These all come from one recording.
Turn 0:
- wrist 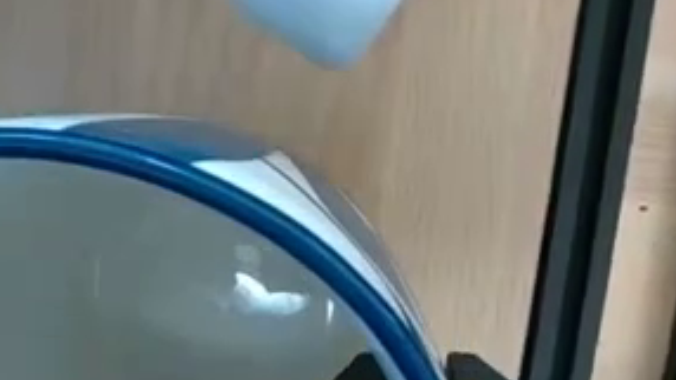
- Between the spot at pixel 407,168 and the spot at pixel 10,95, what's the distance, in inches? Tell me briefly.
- About 3.6 inches apart.
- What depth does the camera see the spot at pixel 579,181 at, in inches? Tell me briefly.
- Around 8.6 inches.
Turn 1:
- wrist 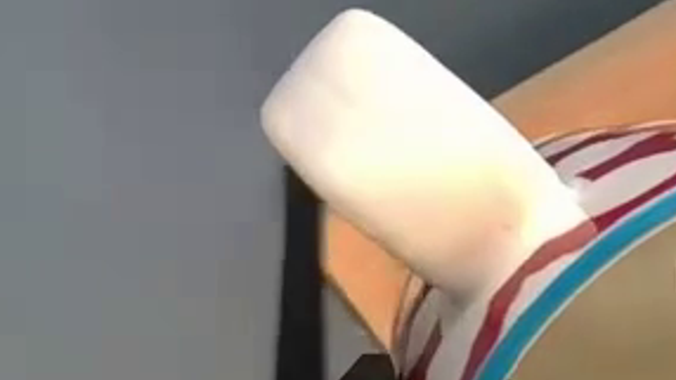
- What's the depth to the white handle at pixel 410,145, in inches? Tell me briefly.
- Looks like 3.4 inches.
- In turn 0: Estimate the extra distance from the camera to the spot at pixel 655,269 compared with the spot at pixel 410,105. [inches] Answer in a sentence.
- I'd say 2.3 inches.
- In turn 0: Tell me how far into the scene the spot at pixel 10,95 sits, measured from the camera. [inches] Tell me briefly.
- Close to 6.9 inches.
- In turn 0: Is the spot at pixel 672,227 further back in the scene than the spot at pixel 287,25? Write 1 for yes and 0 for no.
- 1
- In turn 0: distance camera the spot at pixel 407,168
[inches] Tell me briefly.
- Approximately 7.3 inches.
